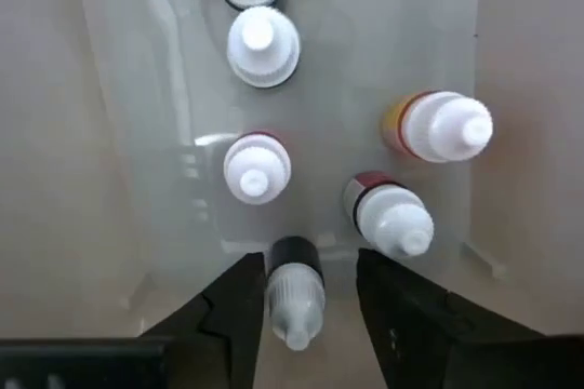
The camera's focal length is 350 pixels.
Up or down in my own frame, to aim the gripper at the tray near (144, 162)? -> Shift up.
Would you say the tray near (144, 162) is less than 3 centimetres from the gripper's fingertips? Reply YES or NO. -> NO
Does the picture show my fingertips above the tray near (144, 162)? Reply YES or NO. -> NO.
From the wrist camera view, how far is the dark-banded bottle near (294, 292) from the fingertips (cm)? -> The dark-banded bottle near (294, 292) is 1.3 centimetres away.
